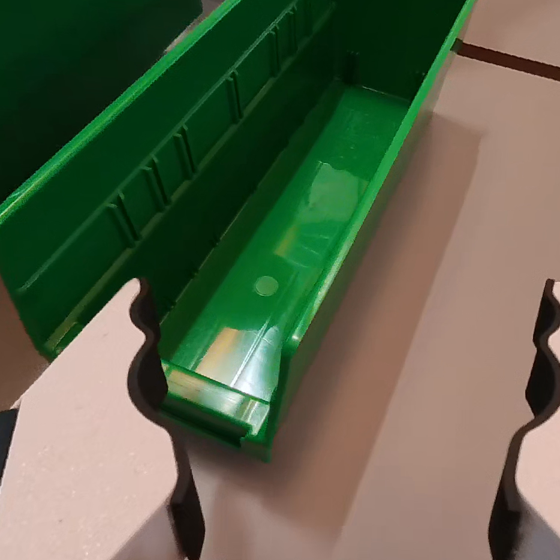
I'm trying to figure out if point (554, 137) or point (429, 466) is closer to the camera. Which?

point (429, 466)

Point (184, 174) or point (380, 115), which one's closer?

point (184, 174)

Which one is deeper in the image, point (138, 299) or point (270, 83)?

point (270, 83)

distance camera point (347, 150)
Report lengths in m. Just the number.

0.329

